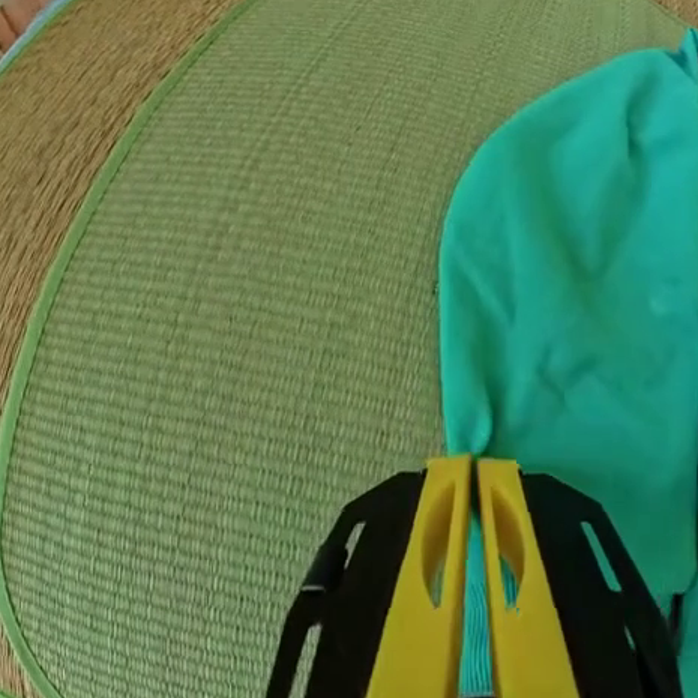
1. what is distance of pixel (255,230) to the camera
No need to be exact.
25 cm
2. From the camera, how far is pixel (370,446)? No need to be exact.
21 cm
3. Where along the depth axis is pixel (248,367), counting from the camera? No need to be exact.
22 cm
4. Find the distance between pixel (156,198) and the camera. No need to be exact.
26 cm
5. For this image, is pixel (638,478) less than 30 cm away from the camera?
Yes
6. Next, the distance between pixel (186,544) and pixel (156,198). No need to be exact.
20 cm
